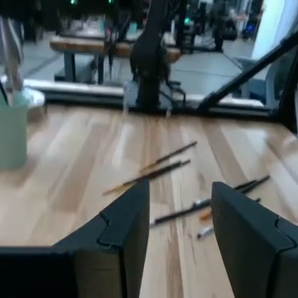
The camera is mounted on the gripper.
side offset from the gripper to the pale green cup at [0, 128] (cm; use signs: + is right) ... -24.0
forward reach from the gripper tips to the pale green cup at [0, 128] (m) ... 0.279
